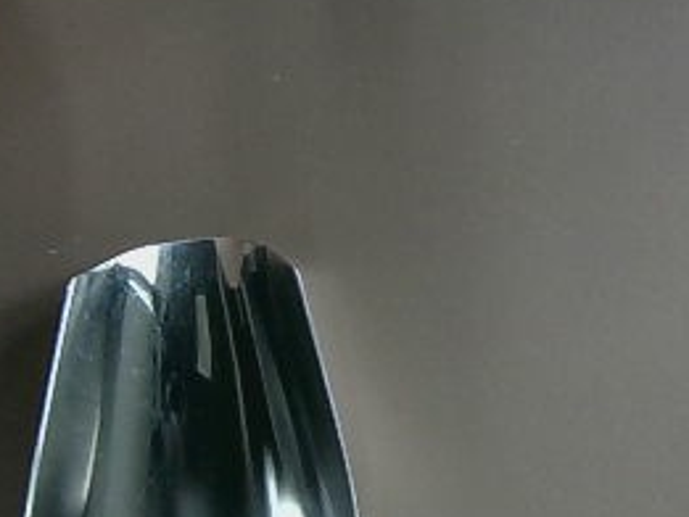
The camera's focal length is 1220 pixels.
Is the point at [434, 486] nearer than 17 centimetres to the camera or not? no
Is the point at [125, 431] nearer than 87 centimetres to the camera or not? yes
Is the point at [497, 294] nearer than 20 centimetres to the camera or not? no
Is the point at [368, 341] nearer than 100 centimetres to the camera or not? yes
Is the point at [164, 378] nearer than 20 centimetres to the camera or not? no
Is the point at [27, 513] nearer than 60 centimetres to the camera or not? yes
